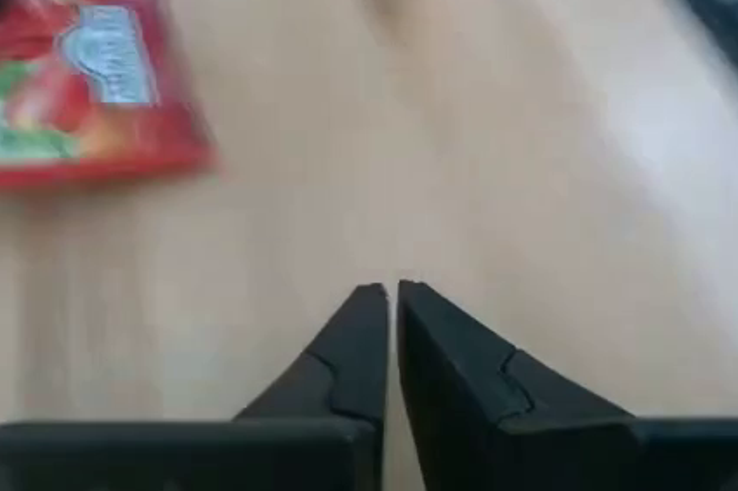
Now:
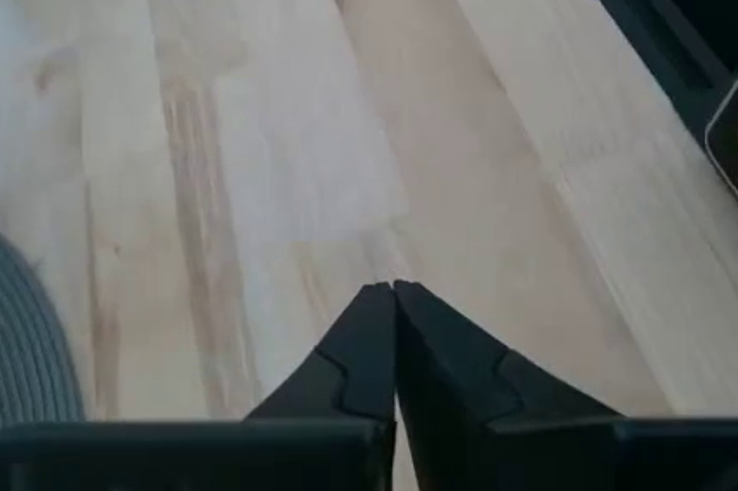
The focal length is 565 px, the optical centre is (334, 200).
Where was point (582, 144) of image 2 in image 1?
out of view
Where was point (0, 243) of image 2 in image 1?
out of view
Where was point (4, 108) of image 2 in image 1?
out of view
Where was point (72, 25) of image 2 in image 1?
out of view
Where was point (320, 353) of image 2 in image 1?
on the gripper
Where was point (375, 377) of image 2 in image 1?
on the gripper
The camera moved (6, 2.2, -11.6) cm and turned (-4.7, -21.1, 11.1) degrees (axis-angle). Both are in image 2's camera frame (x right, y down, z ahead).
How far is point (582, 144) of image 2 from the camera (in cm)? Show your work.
Match in image 1: out of view, so can't triangulate
Depth ≈ 18.9 cm
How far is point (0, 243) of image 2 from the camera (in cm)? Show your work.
Match in image 1: out of view, so can't triangulate
Depth ≈ 27.5 cm
